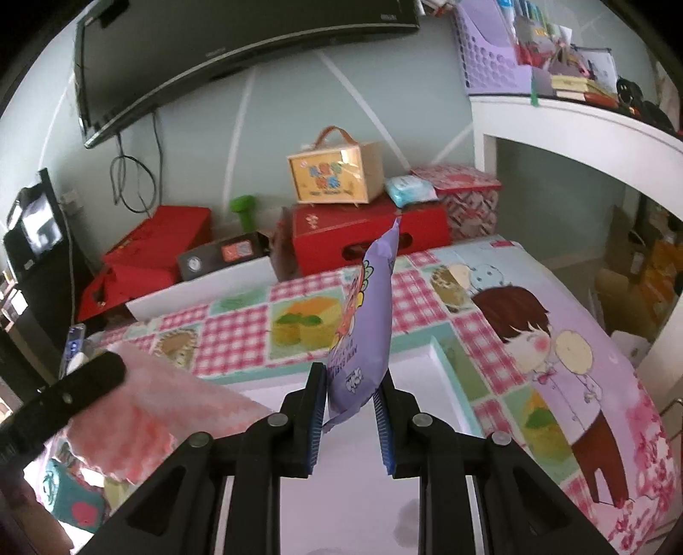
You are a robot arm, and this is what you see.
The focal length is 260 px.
The purple cartoon snack pouch seen at (367, 316) or the point at (424, 459), which one's closer? Format: JSON
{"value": "point at (424, 459)"}
Is the point at (214, 343) less than 19 in from the camera? Format: JSON
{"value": true}
What's the distance from my viewpoint to the point at (319, 395)? I need it in inches. Format: JSON
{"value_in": 3.8}
what is distance between the point at (424, 459) and the point at (211, 252)
I need it in inches. Format: JSON
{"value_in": 19.9}
Give me the range from the camera to the point at (395, 182). I need it in inches. Format: JSON
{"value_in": 22.0}
